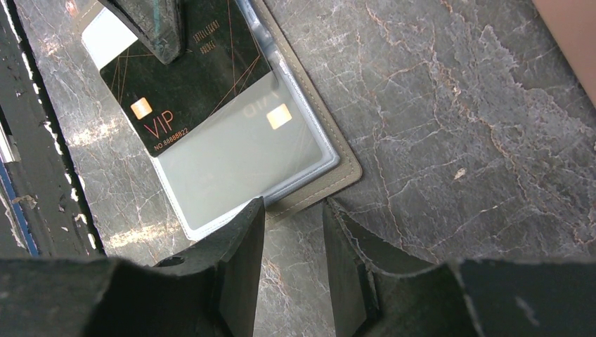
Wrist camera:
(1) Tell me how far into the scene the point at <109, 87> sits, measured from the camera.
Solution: 163 mm.
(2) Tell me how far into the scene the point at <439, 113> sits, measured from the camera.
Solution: 131 mm.
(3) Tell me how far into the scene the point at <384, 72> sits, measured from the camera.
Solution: 135 mm.
